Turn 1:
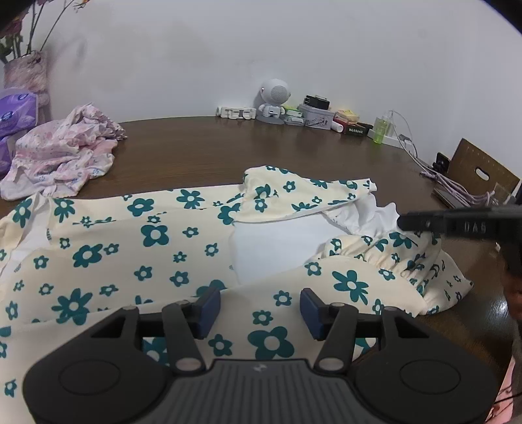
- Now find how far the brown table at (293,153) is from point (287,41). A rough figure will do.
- 426 millimeters
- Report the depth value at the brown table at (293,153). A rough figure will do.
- 450 millimeters
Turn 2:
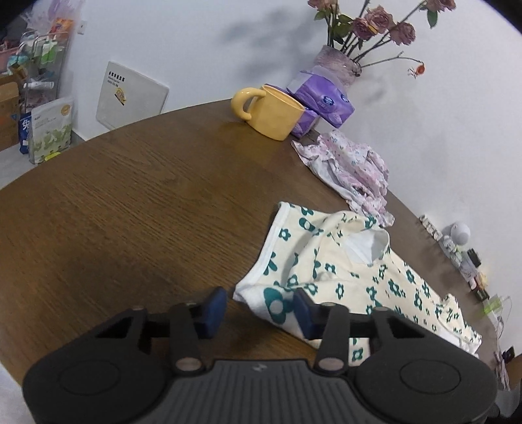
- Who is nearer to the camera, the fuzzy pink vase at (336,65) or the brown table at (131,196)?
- the brown table
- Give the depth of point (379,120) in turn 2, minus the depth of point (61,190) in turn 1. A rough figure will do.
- 377 millimeters
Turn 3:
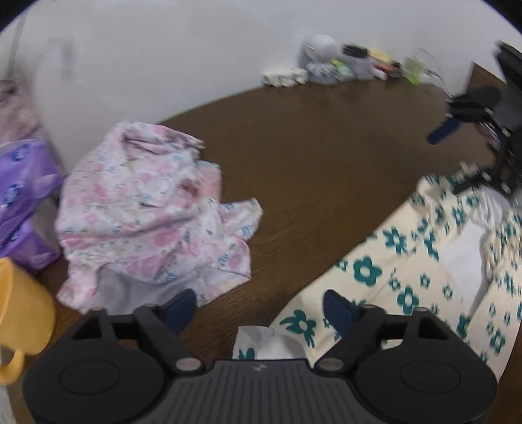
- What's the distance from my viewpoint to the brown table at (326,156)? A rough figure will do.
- 323 millimeters
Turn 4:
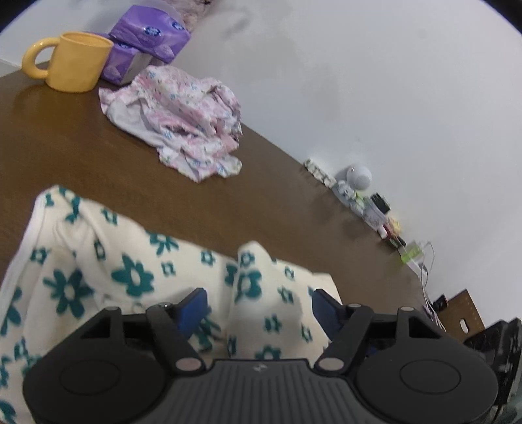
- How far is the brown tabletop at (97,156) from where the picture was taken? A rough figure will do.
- 196 millimeters
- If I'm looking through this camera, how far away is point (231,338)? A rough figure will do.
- 144 millimeters
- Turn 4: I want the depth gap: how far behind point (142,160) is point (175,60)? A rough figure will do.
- 231 millimeters
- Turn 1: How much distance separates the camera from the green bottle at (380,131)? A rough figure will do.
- 717 millimeters
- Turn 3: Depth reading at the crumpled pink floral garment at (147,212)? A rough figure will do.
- 200 millimeters
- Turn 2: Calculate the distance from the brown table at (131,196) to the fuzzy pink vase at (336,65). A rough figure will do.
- 573 millimeters
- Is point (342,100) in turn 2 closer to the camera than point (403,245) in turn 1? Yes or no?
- no
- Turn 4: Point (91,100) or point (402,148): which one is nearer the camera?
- point (91,100)
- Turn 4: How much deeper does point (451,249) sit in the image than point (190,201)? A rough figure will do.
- 808 millimeters
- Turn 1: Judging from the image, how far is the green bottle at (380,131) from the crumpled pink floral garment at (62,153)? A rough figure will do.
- 883 millimeters
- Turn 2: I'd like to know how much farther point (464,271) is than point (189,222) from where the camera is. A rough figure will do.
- 479 millimeters
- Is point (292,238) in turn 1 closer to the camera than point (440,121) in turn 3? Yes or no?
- yes
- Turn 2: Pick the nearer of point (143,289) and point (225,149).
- point (143,289)
